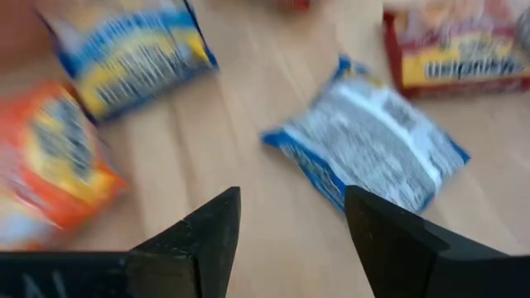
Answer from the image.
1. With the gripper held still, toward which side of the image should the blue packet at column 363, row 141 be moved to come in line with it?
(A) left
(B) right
A
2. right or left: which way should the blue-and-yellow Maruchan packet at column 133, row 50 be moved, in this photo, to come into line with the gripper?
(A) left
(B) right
B
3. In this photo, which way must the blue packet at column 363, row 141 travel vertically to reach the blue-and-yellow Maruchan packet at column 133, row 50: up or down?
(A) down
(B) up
B
